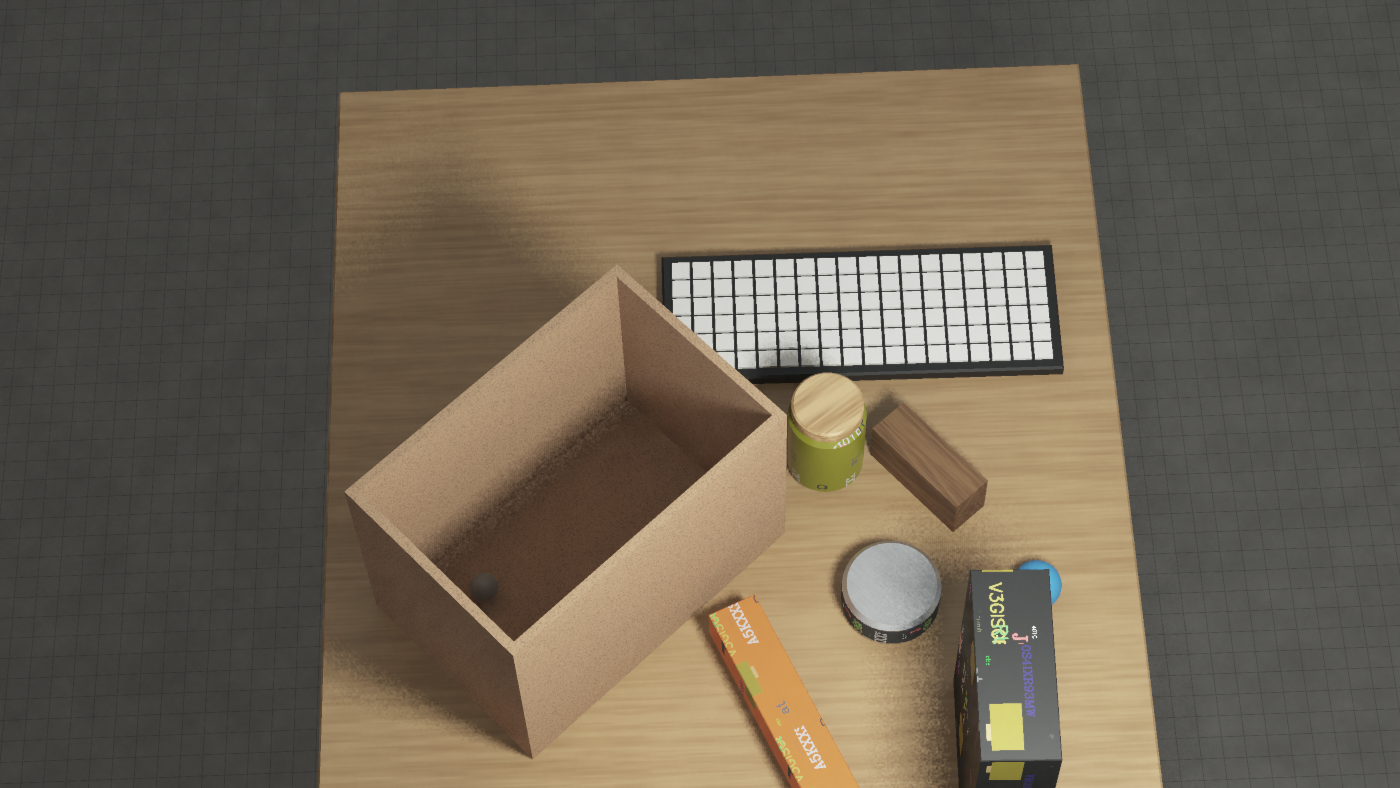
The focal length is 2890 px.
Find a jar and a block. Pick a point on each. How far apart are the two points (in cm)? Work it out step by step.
Jar: at (826, 432), depth ≈ 245.5 cm
Block: at (928, 467), depth ≈ 250.4 cm
Offset across the image ≈ 9.6 cm
Depth offset = 250.4 - 245.5 = 4.9 cm
Distance = √(offset across the image² + depth offset²) = √(9.6² + 4.9²) = 10.8 cm
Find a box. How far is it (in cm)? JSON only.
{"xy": [1007, 683], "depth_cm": 221.9}
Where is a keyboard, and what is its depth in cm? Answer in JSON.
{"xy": [873, 312], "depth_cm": 261.5}
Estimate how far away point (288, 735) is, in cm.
342.5
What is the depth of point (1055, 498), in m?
2.542
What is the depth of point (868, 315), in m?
2.614
